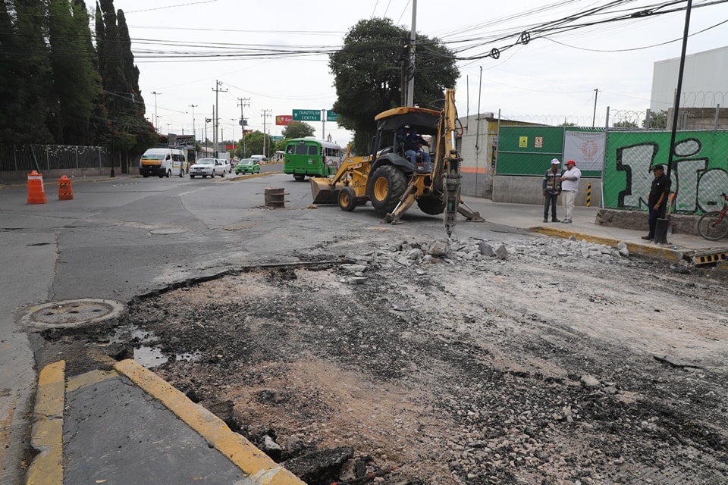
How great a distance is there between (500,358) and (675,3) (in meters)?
11.8

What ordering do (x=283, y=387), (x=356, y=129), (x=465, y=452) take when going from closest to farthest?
(x=465, y=452), (x=283, y=387), (x=356, y=129)

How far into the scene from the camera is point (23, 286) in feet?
19.9

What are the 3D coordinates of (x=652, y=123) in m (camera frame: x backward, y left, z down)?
(-16.62, -9.74, -4.01)

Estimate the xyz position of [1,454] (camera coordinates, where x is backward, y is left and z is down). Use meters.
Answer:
(-2.74, 2.02, 1.18)

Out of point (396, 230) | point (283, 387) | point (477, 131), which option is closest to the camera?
point (283, 387)

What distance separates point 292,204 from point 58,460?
15.1 m

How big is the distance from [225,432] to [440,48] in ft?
107

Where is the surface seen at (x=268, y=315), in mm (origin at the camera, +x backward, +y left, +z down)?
(-5129, 999, 762)

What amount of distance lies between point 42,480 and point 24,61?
28464 mm

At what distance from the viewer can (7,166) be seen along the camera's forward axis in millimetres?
27781

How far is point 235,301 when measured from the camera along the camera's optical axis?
5590 millimetres

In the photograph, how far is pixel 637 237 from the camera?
11.0 meters

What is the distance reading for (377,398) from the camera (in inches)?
136

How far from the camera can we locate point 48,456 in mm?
2637

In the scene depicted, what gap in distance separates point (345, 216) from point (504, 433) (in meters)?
11.3

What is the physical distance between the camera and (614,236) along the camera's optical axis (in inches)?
431

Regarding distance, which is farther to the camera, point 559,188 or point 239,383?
point 559,188

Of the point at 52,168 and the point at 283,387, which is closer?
the point at 283,387

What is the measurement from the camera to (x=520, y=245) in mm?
9602

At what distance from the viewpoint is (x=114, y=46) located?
43031mm

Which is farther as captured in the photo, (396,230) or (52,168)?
(52,168)

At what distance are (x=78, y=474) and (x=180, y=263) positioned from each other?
528 centimetres
